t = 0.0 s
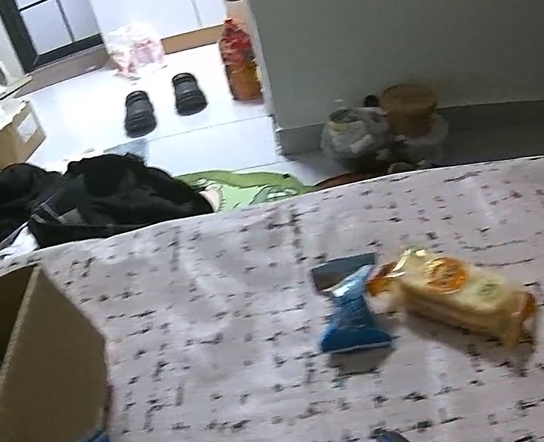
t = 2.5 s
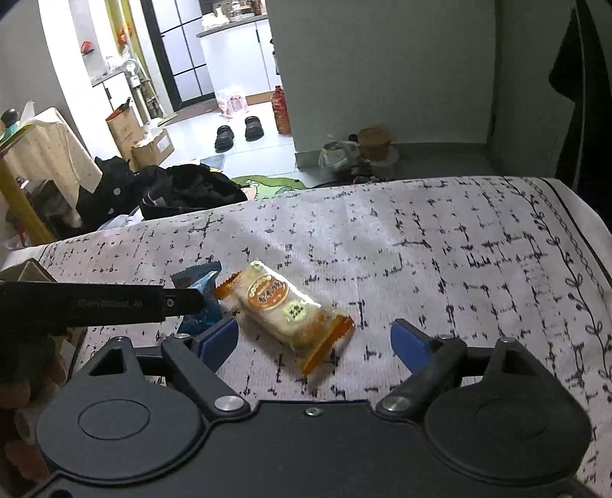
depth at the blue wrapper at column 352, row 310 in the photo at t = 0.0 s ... 30.3 centimeters
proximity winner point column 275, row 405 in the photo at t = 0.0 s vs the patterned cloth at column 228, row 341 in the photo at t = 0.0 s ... point column 275, row 405 in the photo at t = 0.0 s
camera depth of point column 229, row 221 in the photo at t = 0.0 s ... 43.5 centimeters
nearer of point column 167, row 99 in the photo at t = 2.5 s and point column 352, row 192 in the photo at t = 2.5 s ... point column 352, row 192 in the photo at t = 2.5 s
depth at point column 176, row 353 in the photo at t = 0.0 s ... 33.6 centimeters
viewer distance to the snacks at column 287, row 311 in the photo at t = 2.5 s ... 18.7 centimeters
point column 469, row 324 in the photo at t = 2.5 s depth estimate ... 16.2 centimeters
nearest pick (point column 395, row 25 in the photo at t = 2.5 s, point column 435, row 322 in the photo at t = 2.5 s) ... point column 435, row 322 in the photo at t = 2.5 s
